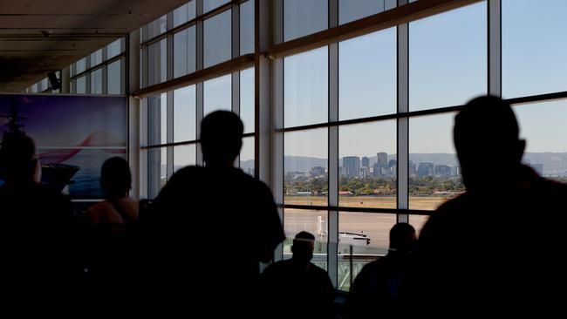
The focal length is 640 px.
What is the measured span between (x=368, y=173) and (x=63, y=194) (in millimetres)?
10672

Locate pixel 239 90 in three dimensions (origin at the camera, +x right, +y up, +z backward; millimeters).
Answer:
(-1063, 1673, -15547)

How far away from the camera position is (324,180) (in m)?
13.6

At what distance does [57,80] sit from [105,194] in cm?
2241

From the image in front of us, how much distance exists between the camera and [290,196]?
14.2m

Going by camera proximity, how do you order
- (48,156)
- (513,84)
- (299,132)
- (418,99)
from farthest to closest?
(48,156) > (299,132) > (418,99) > (513,84)

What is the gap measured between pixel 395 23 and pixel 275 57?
11.7 feet

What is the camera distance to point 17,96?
17281 mm

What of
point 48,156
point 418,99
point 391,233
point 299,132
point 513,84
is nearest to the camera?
point 391,233

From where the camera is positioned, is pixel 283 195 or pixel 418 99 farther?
pixel 283 195

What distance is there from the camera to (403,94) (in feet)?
37.8

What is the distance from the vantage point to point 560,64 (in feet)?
34.8

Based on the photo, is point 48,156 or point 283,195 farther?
point 48,156

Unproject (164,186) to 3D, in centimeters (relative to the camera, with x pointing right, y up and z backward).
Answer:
(-45, -10, -245)

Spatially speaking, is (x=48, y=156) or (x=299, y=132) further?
(x=48, y=156)

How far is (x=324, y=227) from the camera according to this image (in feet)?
42.5

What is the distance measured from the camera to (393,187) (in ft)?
39.5

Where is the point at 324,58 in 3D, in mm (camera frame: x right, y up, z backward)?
(855, 2078, -13289)

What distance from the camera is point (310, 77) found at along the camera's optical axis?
44.5 feet

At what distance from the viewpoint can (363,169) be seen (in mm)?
13438

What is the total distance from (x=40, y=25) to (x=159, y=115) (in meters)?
4.78

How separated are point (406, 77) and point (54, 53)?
12909mm

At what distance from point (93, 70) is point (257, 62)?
1117 centimetres
